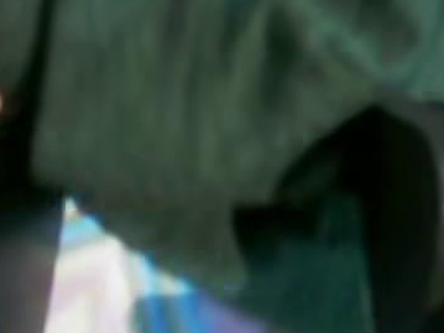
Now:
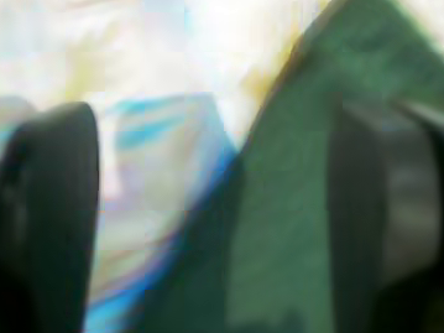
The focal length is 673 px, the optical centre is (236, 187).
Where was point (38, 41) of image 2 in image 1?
out of view
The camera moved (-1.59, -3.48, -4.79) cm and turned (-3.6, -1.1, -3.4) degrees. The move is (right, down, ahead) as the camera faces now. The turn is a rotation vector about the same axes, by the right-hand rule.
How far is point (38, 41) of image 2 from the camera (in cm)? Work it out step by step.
In image 1: out of view, so can't triangulate
Depth by eye ≈ 15.1 cm
